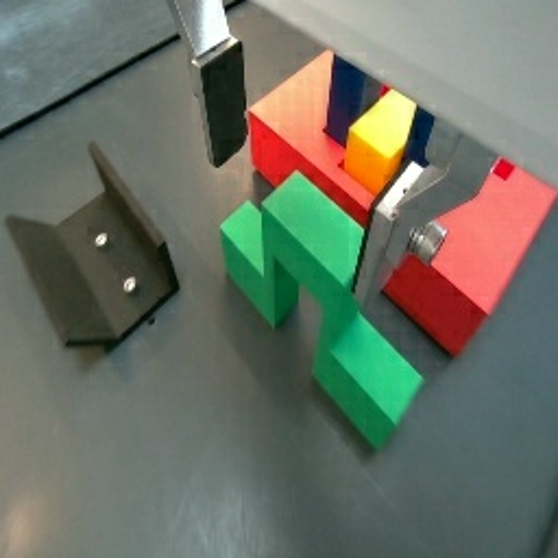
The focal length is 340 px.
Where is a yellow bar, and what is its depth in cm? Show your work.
Pixel: (375, 142)
Opposite edges: (349, 130), (403, 148)
Apparent size = √((403 − 349)² + (148 − 130)²) = 57 px
True size ≈ 4.0 cm
Depth = focal length × true size / apparent size = 340 × 4.0 / 57 = 23.9 cm
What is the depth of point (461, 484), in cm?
22.1
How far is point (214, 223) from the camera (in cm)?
32.1
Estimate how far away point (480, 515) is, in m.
0.213
